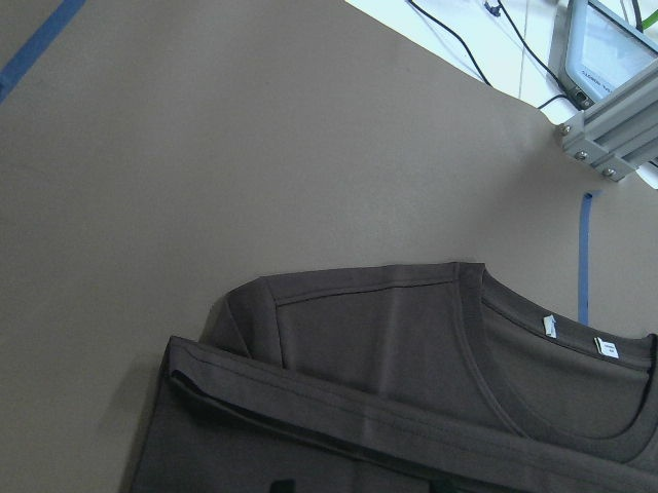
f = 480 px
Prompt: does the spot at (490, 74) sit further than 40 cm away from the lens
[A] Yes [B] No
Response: A

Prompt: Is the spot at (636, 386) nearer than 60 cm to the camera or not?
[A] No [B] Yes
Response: B

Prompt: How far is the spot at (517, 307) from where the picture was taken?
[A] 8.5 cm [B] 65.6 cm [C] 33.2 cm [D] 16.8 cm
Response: C

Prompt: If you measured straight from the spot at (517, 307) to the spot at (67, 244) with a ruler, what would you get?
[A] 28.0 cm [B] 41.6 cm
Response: A

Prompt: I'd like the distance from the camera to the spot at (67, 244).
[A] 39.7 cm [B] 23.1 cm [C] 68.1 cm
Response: B

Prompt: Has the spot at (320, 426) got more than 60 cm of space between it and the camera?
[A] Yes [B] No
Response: B

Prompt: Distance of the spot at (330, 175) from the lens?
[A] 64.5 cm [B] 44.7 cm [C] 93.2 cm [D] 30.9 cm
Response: D

